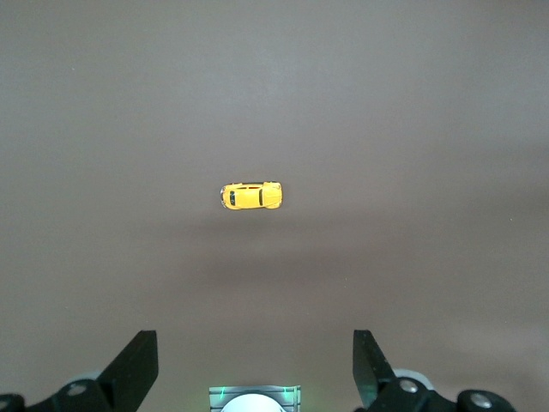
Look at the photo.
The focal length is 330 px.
What depth does the camera see the car @ (250, 196) at (cm)? Tell me briefly. Answer: Estimated at 58.4cm.
Has point (13, 99) got more than 100cm of space between it and the camera? Answer: No.
what is distance of point (536, 269) to the camera
Give it in cm. Tell me briefly. Answer: 66.3cm from the camera.
Distance between the car @ (250, 196) and point (99, 232) please
Give it in cm. Tell me briefly. Answer: About 29.8cm apart.
Pick the nearer of point (496, 373) and point (383, 149). Tell me briefly. Answer: Point (383, 149), by the look of it.
Give me the depth of point (371, 260). Give it in cm. Tell me briefly. Answer: The depth is 64.9cm.
How far is point (145, 211) from me, looking through this camera (cm)? Tell me briefly. Answer: It's about 61.5cm away.
